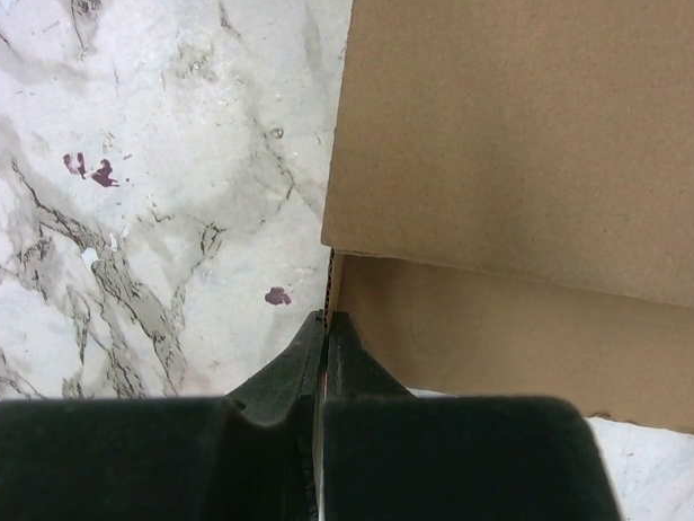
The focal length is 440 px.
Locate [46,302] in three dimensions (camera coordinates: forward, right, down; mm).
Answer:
(181, -124, 17)

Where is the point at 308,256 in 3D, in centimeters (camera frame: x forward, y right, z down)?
(16.6, -1.5, -0.1)

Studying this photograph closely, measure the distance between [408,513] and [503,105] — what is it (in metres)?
0.085

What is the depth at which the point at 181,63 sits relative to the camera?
15.2 centimetres

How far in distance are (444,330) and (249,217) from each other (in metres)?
0.082

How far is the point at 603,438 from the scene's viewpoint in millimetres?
174

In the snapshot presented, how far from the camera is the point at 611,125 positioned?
9.1 cm

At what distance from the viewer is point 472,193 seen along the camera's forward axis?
95 millimetres

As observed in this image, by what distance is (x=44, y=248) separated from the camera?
175 mm

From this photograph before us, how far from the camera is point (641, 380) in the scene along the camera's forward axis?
15.9 centimetres

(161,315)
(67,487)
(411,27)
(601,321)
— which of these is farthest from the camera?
(161,315)

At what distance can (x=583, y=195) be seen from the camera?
94 mm

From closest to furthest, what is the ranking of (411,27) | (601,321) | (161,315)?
(411,27) < (601,321) < (161,315)

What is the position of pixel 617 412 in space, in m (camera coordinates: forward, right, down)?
(0.164, 0.102, 0.057)

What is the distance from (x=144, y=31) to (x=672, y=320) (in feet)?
0.690

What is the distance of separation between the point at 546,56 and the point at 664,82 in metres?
0.025

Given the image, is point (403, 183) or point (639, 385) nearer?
point (403, 183)

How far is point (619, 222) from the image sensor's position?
3.72 inches

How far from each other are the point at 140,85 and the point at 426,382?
14.9 centimetres

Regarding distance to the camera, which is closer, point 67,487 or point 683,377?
point 67,487

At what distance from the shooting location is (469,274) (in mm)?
154

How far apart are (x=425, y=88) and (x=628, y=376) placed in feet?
0.439

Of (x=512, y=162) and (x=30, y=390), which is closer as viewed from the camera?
(x=512, y=162)
